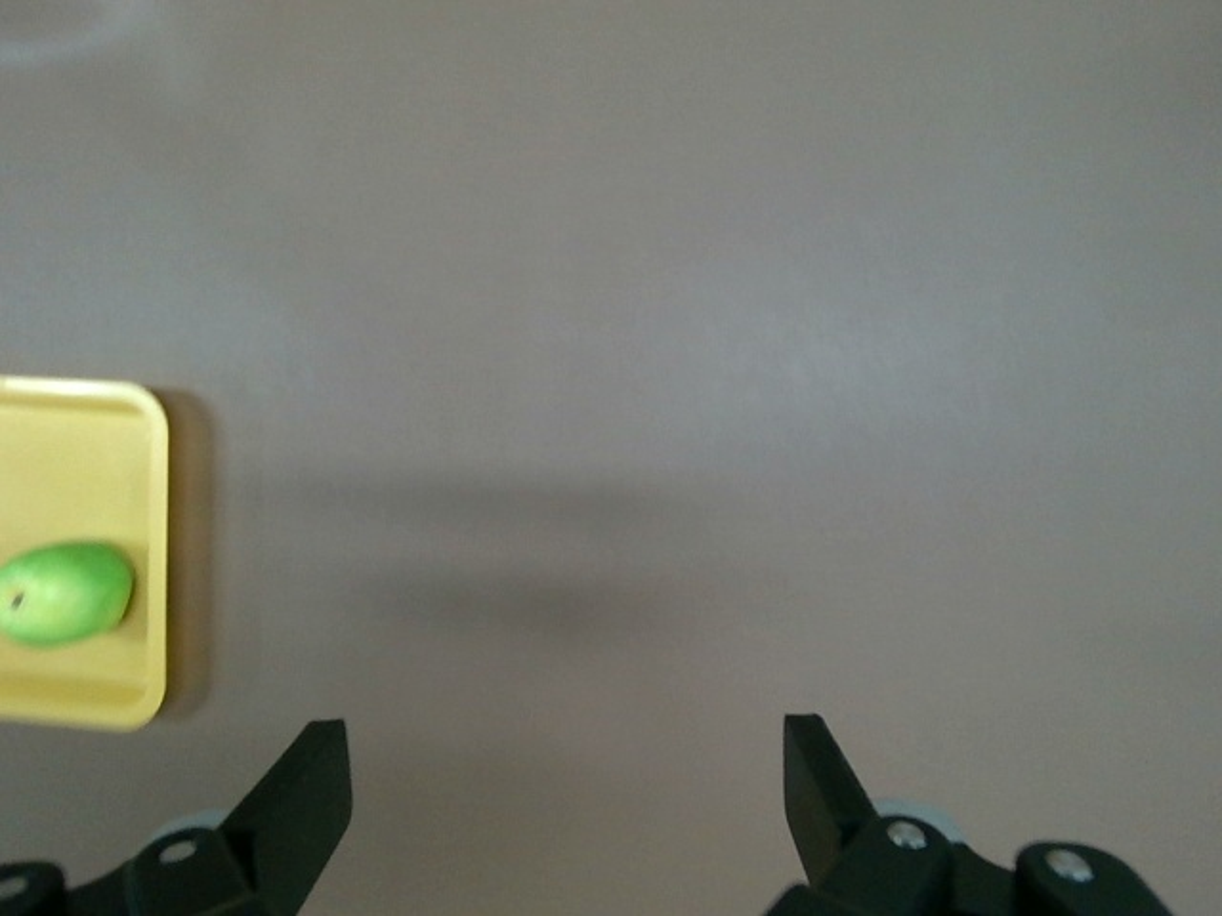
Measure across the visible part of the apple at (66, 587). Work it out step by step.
Physical size: about 7.3 cm
Endpoints: (66, 542), (66, 644)
Size in the image = 644 - 542 = 102 px
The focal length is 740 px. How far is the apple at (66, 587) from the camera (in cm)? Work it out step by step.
Distance = focal length * physical size / size in the image = 740 * 7.3 / 102 = 53.0 cm
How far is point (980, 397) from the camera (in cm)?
50.3
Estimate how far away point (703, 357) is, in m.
0.522
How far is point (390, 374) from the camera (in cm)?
54.8
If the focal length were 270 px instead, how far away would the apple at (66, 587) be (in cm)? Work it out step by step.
Distance = focal length * physical size / size in the image = 270 * 7.3 / 102 = 19.3 cm
